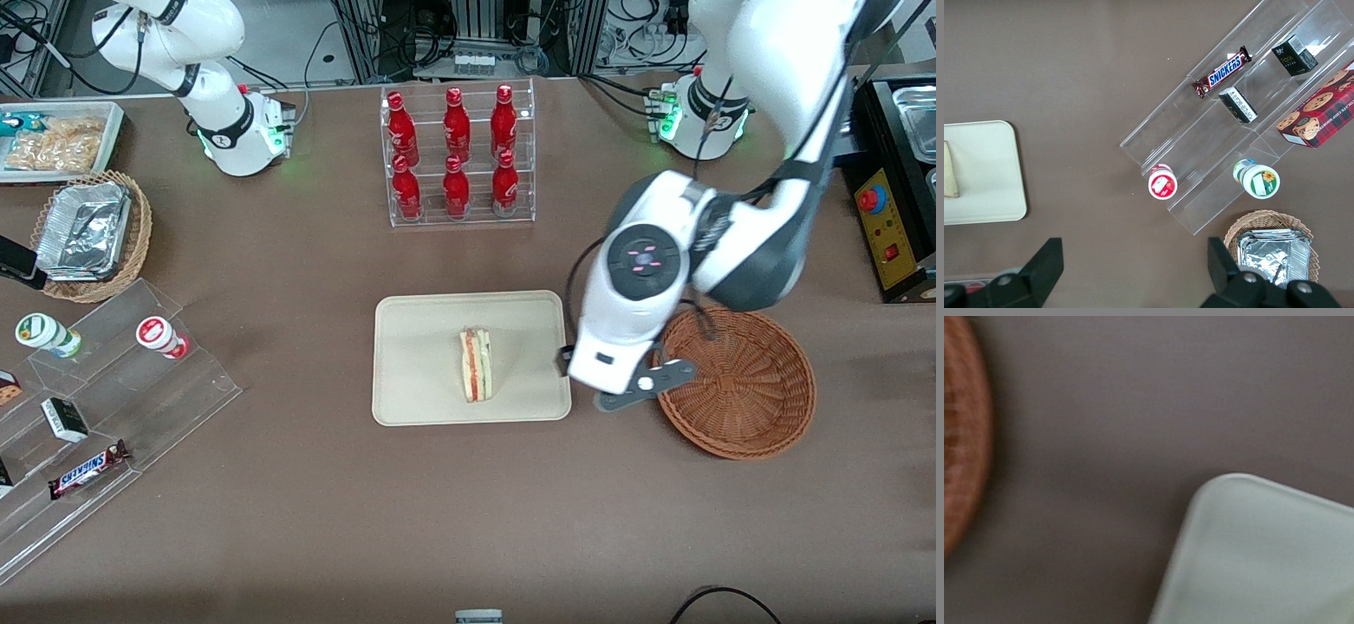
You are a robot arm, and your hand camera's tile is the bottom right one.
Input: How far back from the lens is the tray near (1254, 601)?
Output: 406 millimetres
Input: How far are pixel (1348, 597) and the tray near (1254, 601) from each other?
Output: 71 millimetres
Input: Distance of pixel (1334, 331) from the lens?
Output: 374 millimetres
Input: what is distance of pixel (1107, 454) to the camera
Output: 396 millimetres
